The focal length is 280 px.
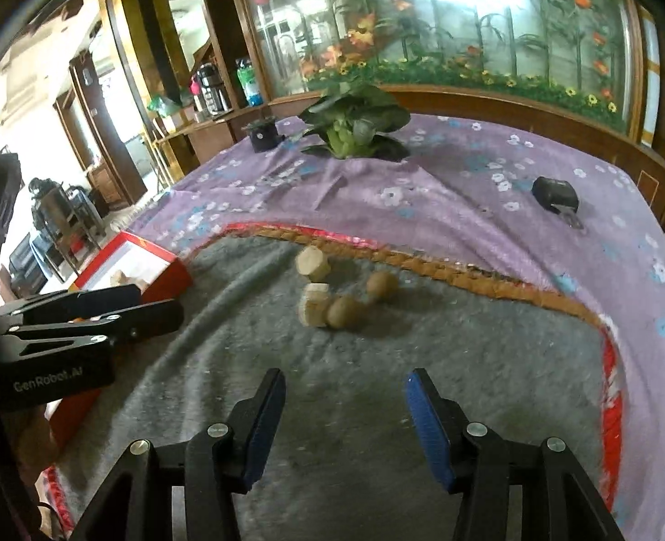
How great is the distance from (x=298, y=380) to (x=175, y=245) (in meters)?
0.267

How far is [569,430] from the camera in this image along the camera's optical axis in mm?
95

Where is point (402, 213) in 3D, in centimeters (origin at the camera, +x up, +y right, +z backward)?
(5.6, 6.5, -25.9)

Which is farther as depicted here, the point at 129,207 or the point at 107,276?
the point at 129,207

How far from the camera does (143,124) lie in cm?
155.4

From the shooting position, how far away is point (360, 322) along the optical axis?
7.14 inches

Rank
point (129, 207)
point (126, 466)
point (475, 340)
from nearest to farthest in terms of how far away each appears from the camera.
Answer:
point (126, 466) < point (475, 340) < point (129, 207)

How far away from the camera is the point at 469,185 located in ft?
0.958

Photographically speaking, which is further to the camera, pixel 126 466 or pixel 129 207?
pixel 129 207

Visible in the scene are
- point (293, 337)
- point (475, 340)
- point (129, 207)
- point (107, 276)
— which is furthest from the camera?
point (129, 207)

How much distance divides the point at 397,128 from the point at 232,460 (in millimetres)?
392

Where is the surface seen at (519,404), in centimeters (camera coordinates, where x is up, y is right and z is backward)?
(-7.1, 10.5, -11.8)

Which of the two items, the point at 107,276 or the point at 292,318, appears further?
the point at 107,276

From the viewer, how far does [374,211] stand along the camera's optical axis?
26.9 cm

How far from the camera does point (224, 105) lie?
1487 mm

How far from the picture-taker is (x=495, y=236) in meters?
0.210

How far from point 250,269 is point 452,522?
0.770ft

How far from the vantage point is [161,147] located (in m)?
1.727

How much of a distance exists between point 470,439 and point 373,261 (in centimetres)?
16.2

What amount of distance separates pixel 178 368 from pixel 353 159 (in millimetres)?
315

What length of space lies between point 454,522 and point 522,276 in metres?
0.176

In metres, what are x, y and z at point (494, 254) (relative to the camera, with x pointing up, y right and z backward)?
(0.016, 0.132, -0.203)

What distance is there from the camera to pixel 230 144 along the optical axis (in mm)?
1425
